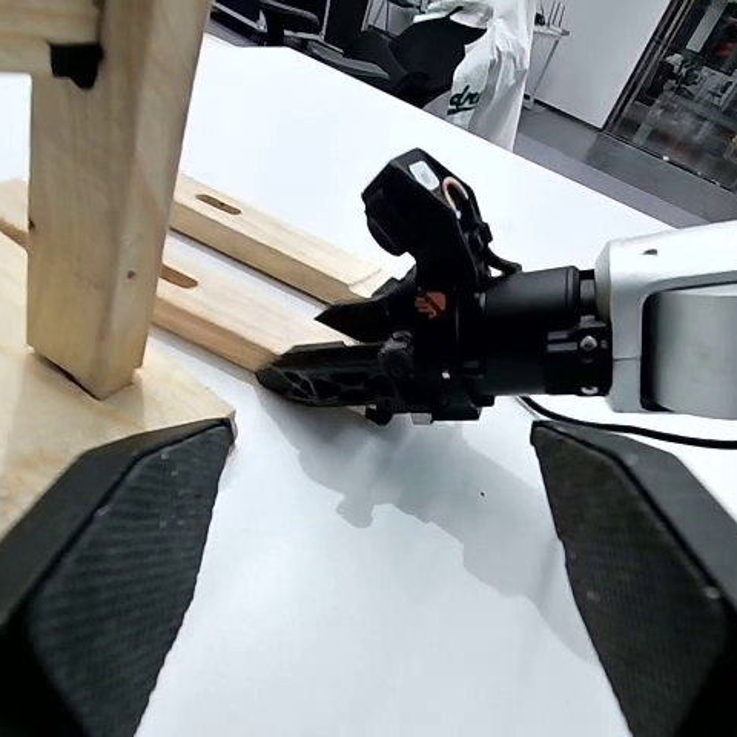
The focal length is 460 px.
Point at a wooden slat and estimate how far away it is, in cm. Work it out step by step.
Location: (105, 142)
Edges: (30, 175), (169, 202)
Apparent size = √((169 − 30)² + (202 − 175)²) = 142 px
Real size ≈ 3.6 cm
Depth = focal length × real size ÷ apparent size = 460 × 3.6 ÷ 142 = 11.7 cm
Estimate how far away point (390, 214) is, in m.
0.164
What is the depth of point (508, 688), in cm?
15.4
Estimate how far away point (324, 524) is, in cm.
17.8
